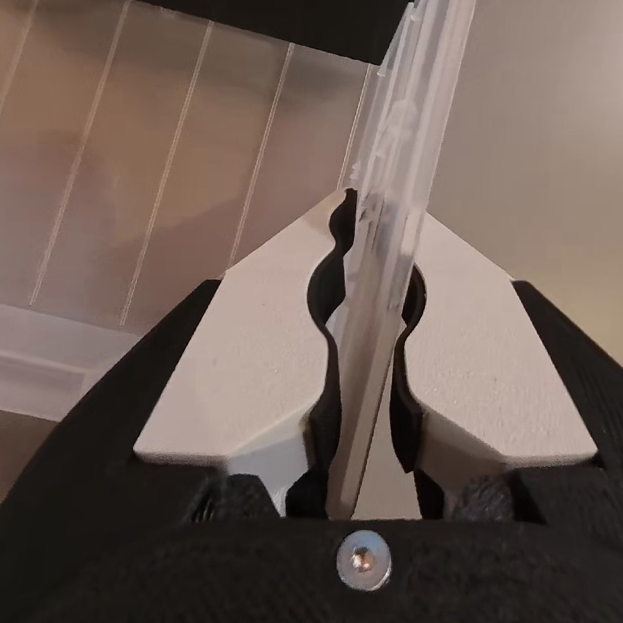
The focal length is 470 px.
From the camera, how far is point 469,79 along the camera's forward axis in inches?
7.36

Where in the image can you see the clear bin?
(439, 60)

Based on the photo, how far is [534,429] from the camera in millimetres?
68

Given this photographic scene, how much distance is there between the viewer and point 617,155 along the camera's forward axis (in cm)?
18.6

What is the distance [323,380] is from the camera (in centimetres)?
7.8

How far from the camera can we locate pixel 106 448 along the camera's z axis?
0.074 metres

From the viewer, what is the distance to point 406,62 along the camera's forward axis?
123 millimetres

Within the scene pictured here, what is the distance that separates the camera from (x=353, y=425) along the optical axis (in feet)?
0.373

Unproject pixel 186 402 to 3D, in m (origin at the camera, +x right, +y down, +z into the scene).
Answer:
(-0.018, 0.012, 0.078)

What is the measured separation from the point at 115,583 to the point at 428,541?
0.033 meters

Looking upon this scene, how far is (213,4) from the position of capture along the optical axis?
0.542 feet

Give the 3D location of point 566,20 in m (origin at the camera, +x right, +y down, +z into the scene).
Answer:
(0.117, -0.133, 0.182)
